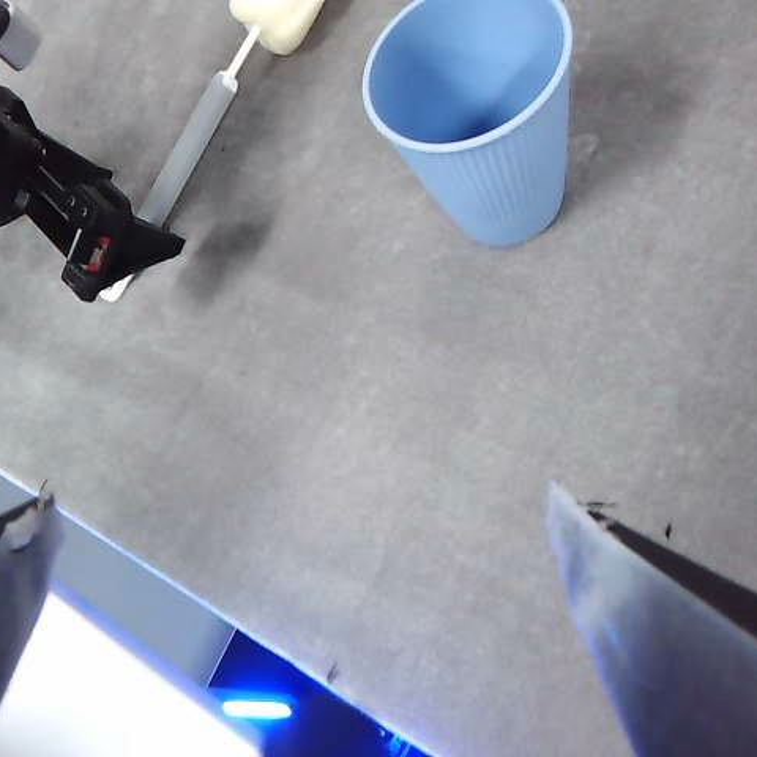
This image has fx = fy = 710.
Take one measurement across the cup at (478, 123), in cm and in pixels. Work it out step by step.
Real span ~ 8.0 cm
Opposite edges: (372, 123), (568, 123)
Apparent span = 568 - 372 = 196 px
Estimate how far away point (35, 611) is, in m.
0.12
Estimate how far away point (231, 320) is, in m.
0.43
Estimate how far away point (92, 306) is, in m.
0.47
